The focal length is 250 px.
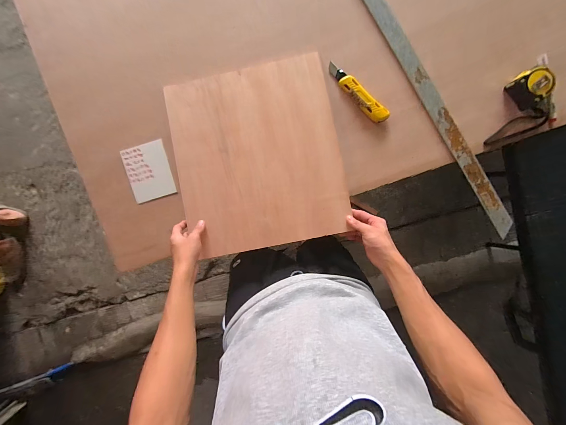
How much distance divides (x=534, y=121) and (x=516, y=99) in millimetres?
59

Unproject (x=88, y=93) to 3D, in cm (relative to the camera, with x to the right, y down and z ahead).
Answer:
(-44.9, -27.5, 56.6)

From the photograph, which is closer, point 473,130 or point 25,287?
point 473,130

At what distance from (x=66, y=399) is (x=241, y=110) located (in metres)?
1.977

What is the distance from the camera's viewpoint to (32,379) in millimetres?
1496

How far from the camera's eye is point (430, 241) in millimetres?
1325

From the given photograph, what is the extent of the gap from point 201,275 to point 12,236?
1.051 m

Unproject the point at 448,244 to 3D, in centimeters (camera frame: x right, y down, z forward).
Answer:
(88.3, 17.3, 131.0)

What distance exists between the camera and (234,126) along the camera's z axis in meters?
0.542

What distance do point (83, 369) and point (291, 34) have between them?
2002 mm

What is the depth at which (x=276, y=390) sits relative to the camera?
22.3cm

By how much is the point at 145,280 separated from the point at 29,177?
846 millimetres

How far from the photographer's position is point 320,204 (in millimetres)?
520

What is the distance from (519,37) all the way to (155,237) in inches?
37.73

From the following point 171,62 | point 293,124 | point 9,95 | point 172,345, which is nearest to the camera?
point 172,345

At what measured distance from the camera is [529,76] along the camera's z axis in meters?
0.495

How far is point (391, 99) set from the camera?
544 millimetres

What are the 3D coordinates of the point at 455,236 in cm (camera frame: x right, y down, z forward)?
(90.6, 12.6, 129.1)

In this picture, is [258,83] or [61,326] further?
[61,326]

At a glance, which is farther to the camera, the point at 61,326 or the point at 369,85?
the point at 61,326

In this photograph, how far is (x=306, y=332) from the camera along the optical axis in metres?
0.288

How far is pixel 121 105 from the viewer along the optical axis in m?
0.588

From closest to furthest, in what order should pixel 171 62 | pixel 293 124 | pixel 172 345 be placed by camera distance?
pixel 172 345
pixel 293 124
pixel 171 62
